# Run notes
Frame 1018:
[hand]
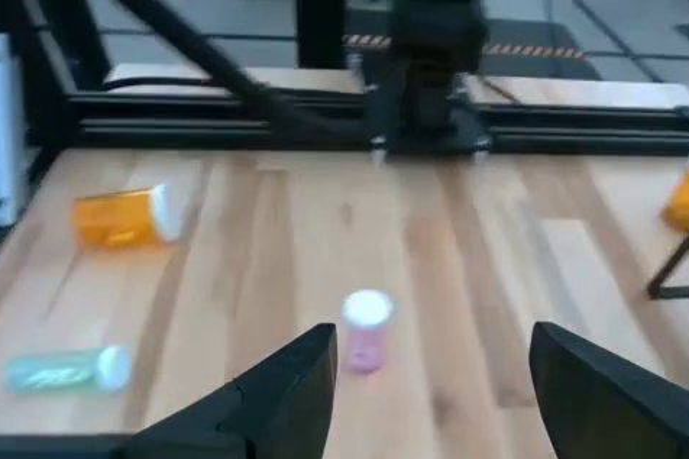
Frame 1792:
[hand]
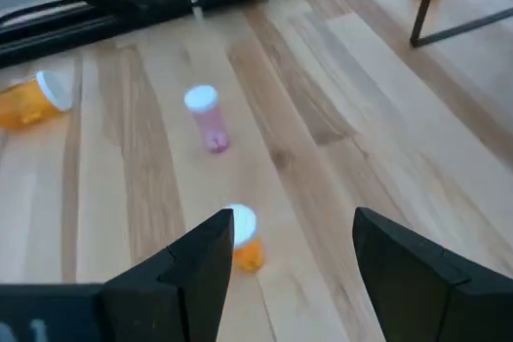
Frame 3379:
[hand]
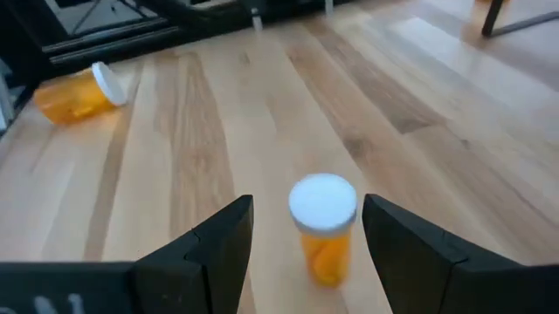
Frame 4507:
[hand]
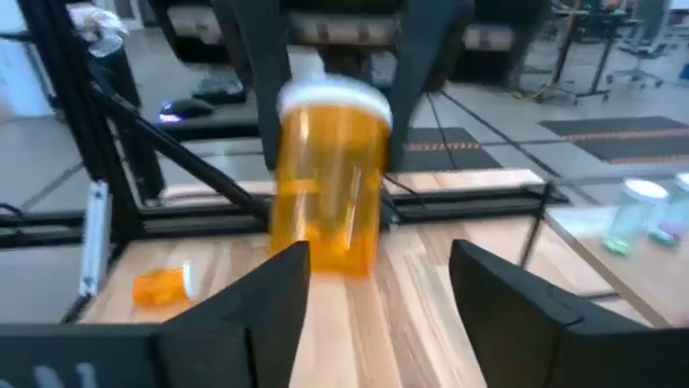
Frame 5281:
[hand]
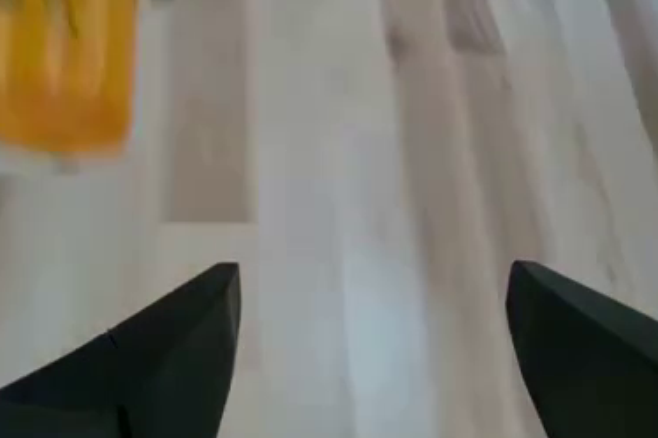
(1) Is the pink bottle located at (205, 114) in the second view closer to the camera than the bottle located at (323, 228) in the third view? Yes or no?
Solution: No.
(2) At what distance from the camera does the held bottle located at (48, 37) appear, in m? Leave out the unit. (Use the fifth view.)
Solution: 0.122
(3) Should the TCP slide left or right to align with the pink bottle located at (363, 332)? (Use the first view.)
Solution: left
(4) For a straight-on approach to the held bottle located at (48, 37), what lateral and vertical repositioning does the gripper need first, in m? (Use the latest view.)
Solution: 0.070 left, 0.043 up
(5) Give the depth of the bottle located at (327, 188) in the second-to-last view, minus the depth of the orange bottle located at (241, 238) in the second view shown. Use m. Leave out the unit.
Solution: -0.058
